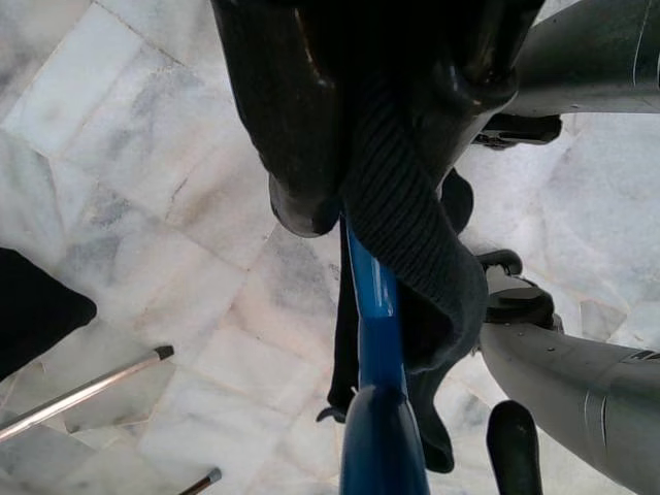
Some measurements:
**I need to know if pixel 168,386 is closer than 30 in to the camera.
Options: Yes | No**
No

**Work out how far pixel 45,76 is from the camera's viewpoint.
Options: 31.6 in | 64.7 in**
31.6 in

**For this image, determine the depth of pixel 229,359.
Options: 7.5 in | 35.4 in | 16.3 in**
35.4 in

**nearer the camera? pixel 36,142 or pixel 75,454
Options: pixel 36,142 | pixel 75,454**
pixel 36,142

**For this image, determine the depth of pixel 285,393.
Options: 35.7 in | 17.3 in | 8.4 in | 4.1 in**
35.7 in

